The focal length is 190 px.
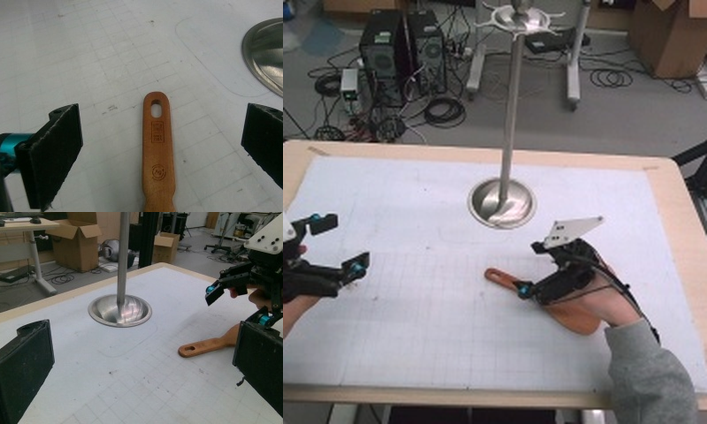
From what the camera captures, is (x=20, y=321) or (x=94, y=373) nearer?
(x=94, y=373)

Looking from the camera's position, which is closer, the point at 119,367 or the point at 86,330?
the point at 119,367

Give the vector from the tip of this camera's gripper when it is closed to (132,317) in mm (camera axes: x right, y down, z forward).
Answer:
(-21, -8, 310)

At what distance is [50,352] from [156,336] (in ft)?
1.027

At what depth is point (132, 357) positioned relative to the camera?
0.329 meters

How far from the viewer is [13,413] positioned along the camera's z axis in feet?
0.181

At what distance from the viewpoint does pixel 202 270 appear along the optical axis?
2.799 meters

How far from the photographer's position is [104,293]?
51.9 cm

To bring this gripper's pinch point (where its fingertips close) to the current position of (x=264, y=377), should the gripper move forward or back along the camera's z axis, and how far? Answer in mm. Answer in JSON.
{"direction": "back", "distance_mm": 35}

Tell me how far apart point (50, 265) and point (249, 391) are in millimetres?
2672

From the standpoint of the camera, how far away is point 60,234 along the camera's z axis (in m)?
2.140

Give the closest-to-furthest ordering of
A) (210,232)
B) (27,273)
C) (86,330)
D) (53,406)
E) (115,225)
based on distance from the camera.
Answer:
(53,406), (86,330), (27,273), (115,225), (210,232)

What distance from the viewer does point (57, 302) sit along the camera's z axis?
455 mm

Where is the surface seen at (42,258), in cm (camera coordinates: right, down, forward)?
(-130.4, -78.9, 241.4)

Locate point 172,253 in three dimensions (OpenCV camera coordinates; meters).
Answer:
(0.440, -0.932, 2.802)

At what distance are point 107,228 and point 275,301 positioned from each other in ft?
9.614

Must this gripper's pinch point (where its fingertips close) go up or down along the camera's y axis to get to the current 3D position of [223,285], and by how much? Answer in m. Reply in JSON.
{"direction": "up", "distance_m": 0.068}

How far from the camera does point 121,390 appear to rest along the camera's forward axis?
0.890 feet

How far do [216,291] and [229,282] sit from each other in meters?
0.027

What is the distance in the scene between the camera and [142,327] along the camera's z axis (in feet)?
1.331

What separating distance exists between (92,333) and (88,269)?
2.204 m

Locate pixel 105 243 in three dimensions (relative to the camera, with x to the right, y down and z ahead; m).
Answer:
(-0.504, -1.041, 2.634)

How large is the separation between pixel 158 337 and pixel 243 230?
4.408m

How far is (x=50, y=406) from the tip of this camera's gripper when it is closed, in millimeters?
202

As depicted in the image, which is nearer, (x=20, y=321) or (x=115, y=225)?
(x=20, y=321)

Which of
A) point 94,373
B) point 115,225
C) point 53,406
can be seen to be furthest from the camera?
point 115,225

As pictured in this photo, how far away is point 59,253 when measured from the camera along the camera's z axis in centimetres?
237.3
